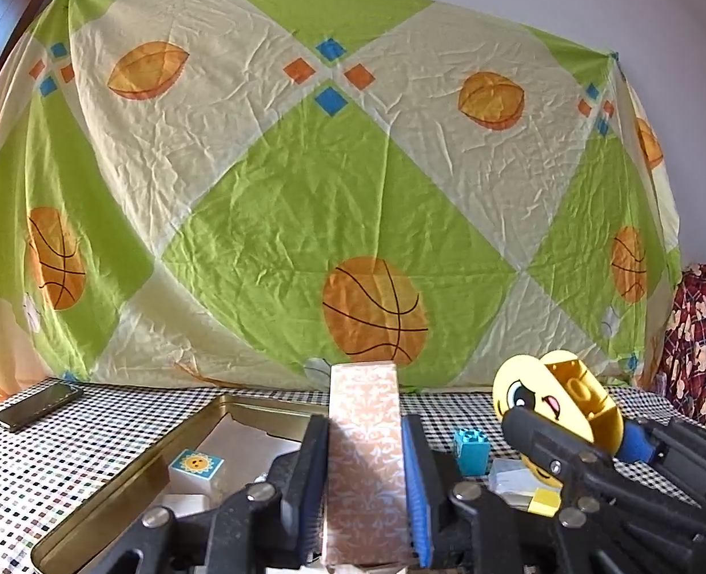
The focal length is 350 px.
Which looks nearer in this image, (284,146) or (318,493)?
(318,493)

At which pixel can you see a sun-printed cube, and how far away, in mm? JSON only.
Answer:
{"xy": [195, 465], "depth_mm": 223}

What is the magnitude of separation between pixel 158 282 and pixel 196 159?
0.591ft

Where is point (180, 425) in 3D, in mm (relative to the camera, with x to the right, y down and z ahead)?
(-153, 115, 261)

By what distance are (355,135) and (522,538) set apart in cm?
49.0

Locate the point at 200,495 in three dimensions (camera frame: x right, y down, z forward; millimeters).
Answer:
(-112, 145, 200)

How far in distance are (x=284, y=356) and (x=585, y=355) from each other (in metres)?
0.540

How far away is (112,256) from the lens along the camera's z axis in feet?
1.394

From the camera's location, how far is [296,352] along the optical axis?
18.85 inches

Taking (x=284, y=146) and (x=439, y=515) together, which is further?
(x=284, y=146)

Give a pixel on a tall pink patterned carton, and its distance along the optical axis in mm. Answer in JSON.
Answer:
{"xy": [366, 461], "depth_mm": 99}

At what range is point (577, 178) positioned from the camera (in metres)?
0.530

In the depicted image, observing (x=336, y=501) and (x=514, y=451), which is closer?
(x=336, y=501)

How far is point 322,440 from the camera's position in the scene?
0.326ft

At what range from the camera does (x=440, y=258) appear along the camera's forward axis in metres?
0.492

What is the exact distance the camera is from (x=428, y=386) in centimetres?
51.2

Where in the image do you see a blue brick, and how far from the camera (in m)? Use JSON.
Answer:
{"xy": [471, 450], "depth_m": 0.294}

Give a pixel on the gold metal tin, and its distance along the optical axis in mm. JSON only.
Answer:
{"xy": [106, 513], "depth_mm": 148}

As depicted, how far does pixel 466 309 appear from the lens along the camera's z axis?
0.503 metres

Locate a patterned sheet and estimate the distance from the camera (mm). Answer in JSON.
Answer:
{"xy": [351, 198], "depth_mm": 466}

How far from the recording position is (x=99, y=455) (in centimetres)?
25.8

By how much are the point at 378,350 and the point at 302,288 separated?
5.35 inches

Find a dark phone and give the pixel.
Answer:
(37, 407)
